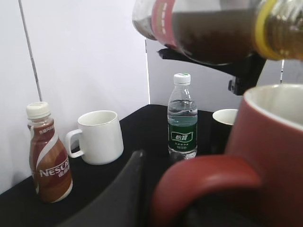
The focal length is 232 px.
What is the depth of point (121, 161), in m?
0.487
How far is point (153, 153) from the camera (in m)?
0.509
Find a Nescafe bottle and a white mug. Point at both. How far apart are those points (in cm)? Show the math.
Nescafe bottle: pixel (47, 156), depth ≈ 36.0 cm
White mug: pixel (99, 137), depth ≈ 46.4 cm
Offset in the image plane ≈ 5.8 cm
Depth offset = 46.4 - 36.0 = 10.4 cm
Distance = √(offset in the image plane² + depth offset²) = √(5.8² + 10.4²) = 11.9 cm
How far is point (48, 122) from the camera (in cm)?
36.1
